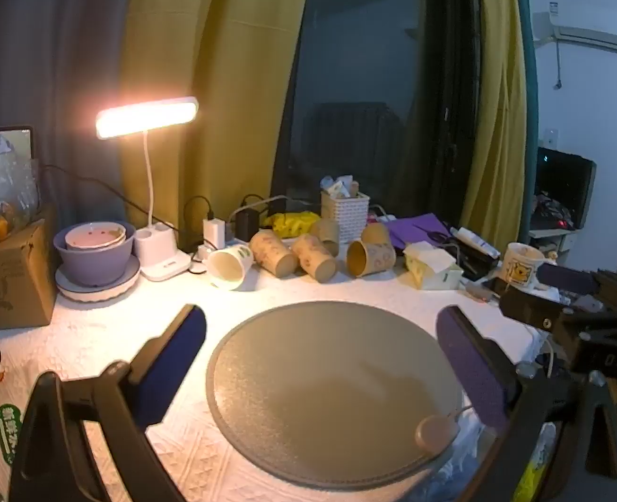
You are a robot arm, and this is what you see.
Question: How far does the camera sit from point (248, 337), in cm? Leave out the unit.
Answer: 37.7

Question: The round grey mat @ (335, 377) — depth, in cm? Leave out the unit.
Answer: 32.2

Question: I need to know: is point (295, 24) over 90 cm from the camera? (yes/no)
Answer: No.

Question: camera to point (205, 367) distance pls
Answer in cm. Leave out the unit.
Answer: 31.6

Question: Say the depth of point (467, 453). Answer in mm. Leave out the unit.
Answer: 211

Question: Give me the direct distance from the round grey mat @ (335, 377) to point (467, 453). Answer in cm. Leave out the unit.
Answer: 18.2

